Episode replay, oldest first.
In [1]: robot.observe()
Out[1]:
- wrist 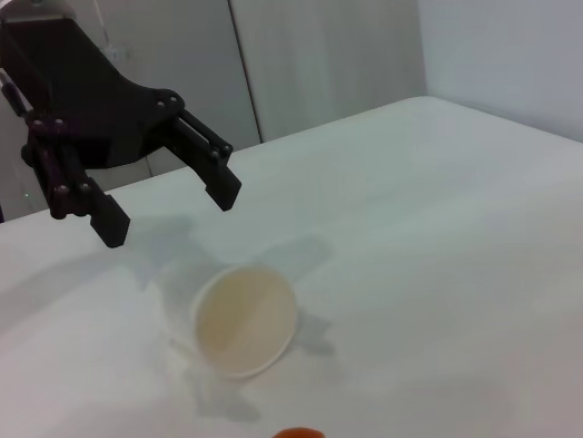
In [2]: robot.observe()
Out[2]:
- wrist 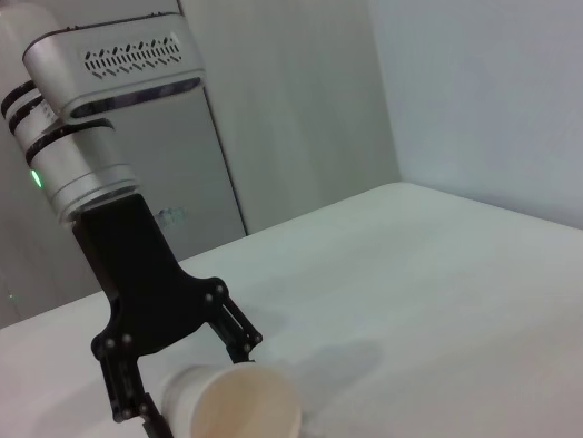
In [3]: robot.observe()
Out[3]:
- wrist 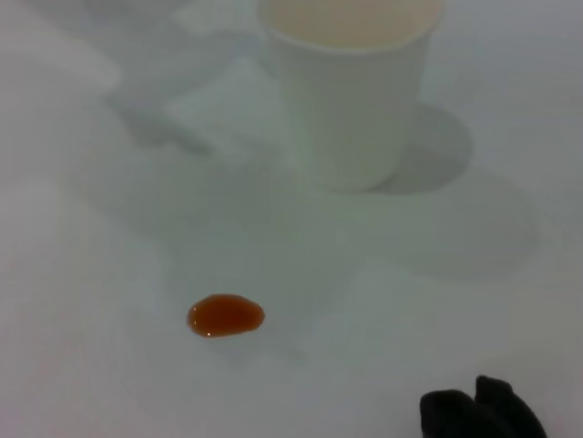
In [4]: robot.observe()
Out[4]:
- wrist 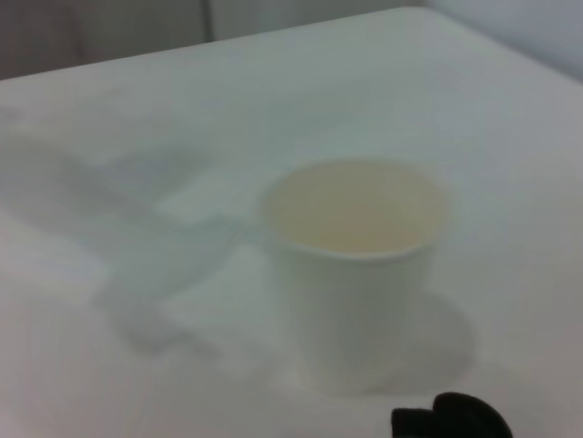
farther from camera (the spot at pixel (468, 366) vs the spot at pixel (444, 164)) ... the spot at pixel (444, 164)
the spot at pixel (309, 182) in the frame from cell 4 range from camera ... 29.3 cm
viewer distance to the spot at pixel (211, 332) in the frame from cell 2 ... 62.2 cm
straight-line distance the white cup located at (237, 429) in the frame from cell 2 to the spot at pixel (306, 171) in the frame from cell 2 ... 116.5 cm
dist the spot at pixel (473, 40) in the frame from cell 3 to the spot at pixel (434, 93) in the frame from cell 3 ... 6.1 cm
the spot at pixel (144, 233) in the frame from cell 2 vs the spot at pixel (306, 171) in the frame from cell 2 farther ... the spot at pixel (306, 171) in the frame from cell 2
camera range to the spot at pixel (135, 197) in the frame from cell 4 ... 44.4 cm
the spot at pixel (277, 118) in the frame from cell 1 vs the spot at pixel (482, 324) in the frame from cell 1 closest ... the spot at pixel (482, 324) in the frame from cell 1
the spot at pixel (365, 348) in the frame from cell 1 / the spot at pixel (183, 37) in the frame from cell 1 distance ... 148.0 cm
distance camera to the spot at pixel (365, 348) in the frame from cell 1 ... 43.3 cm
